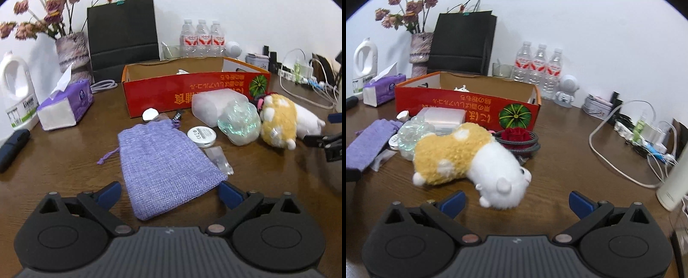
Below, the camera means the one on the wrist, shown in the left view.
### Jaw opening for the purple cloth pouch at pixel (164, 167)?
approximately 9.6 centimetres

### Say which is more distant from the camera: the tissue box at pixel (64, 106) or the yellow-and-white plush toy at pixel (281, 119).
the tissue box

